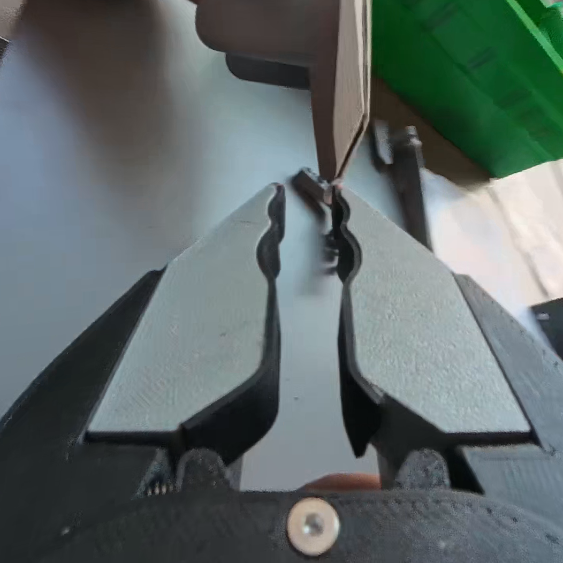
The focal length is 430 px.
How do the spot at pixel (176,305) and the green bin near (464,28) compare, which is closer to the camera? the spot at pixel (176,305)
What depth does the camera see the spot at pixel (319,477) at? 17.9 cm
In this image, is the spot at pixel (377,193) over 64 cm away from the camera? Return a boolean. false
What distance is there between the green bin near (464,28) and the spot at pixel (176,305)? 28.6 cm
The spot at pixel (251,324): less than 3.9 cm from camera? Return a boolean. false
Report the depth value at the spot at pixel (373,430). 7.4 cm
